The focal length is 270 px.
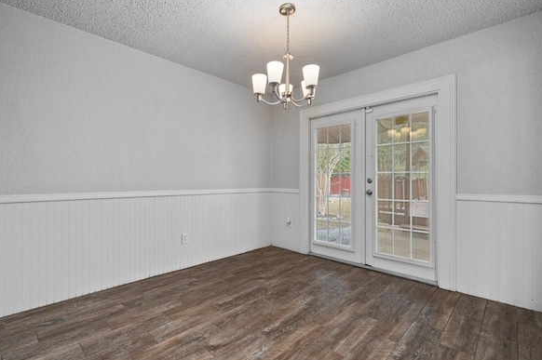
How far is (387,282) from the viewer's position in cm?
286

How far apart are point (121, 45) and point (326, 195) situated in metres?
2.96

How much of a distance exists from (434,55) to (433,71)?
0.51 feet

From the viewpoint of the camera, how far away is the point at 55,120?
7.63 ft

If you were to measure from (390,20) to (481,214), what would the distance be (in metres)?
1.93

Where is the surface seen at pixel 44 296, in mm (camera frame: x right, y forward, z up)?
(-1929, 2211, -989)

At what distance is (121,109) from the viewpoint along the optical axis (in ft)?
8.95

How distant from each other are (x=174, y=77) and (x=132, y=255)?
2.06m

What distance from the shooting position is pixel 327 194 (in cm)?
372

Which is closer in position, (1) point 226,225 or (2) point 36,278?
(2) point 36,278

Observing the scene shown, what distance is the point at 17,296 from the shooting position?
2083 millimetres

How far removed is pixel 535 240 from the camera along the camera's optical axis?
2.31 metres

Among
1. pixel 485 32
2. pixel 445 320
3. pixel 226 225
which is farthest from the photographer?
pixel 226 225

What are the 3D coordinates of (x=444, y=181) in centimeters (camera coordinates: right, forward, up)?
(171, 274, -2)

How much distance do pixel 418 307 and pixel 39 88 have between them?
3.70m

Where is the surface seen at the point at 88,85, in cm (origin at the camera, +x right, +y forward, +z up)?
(-173, 252, 90)

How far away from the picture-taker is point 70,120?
2.41 m

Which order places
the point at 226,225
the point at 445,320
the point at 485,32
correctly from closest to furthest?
the point at 445,320, the point at 485,32, the point at 226,225

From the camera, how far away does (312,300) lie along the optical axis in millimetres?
2402

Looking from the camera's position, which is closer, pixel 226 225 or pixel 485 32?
pixel 485 32

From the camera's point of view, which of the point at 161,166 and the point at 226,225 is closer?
the point at 161,166

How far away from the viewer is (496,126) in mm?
2502

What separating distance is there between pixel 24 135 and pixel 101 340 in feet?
5.76
